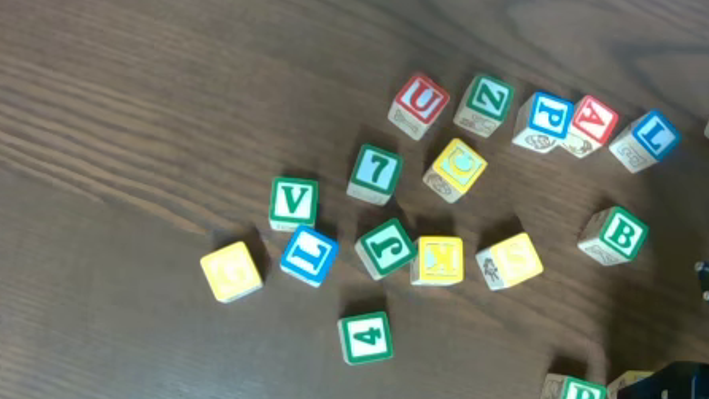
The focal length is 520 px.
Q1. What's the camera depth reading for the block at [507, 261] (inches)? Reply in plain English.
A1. The camera is separated from the block at [507, 261] by 13.9 in.

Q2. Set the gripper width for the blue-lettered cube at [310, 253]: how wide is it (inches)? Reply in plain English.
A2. In reality, the blue-lettered cube at [310, 253] is 1.2 in wide.

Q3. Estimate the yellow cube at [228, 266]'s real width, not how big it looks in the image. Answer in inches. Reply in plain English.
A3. The span of the yellow cube at [228, 266] from edge to edge is 1.2 in.

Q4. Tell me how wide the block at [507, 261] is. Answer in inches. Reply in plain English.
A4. The block at [507, 261] measures 1.5 in across.

